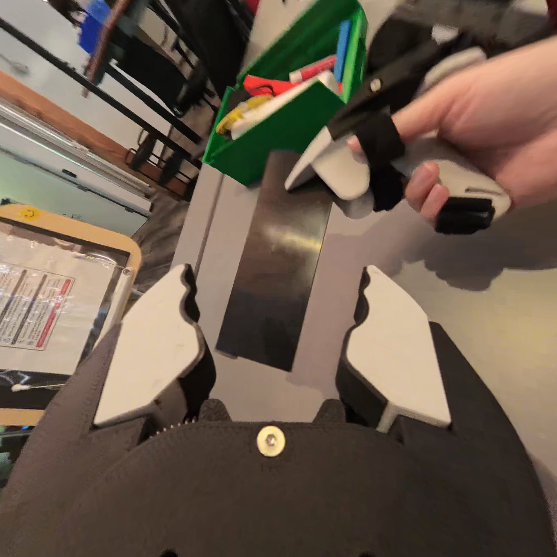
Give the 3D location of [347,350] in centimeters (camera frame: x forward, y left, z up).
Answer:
(7.5, -2.2, -2.3)

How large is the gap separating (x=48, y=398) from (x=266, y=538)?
518mm

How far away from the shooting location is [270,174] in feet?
0.720

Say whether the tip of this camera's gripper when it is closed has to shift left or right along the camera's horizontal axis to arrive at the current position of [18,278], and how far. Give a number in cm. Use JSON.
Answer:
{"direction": "left", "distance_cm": 42.7}

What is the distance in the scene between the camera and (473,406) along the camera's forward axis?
6.0 centimetres

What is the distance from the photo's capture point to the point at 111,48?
1.753 meters

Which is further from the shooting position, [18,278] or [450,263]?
[18,278]

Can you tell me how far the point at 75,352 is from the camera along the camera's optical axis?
0.398 m

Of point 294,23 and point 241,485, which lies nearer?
point 241,485

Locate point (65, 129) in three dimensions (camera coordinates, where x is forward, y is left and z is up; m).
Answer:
(2.241, 2.038, 1.426)

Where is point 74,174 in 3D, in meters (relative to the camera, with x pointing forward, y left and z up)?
(3.294, 2.869, 1.466)

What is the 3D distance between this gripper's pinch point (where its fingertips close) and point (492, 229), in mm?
201

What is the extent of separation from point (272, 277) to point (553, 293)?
0.206 m

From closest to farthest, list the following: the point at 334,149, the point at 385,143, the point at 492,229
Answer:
1. the point at 385,143
2. the point at 334,149
3. the point at 492,229

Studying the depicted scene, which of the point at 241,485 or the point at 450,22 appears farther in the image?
the point at 450,22

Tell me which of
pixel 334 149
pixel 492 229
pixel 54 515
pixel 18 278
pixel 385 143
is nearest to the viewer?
pixel 54 515

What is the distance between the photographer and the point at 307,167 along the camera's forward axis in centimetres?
18.7

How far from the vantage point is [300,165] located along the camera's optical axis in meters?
0.190

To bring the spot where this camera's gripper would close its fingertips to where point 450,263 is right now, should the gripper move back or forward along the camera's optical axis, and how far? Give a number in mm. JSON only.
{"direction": "forward", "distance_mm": 74}

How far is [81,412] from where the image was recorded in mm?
57

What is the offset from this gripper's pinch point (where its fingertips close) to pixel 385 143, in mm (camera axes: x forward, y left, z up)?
(3, -68, 76)

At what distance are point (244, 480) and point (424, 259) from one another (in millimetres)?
250

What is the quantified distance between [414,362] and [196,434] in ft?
0.208

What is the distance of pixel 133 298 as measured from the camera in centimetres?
259.2

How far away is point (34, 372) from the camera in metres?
0.372

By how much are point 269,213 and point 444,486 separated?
0.198 m

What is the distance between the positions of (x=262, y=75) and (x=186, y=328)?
59.9 centimetres
